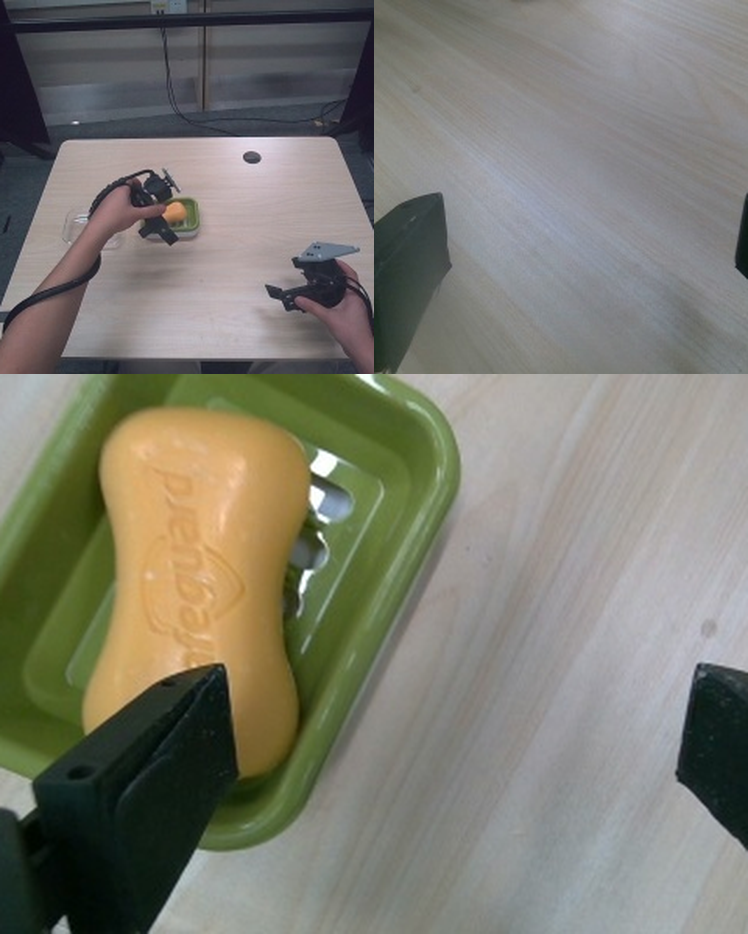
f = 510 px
Which is closer to where the photo was taken from, point <440, 685> or the green soap dish near <377, 608>? The green soap dish near <377, 608>.
Am I right that point <211, 421> is closer to the camera than point <375, 715>, or not? Yes or no? Yes.
Need depth of point <204, 628> from the camera. I need it in inches. ~4.7 inches.
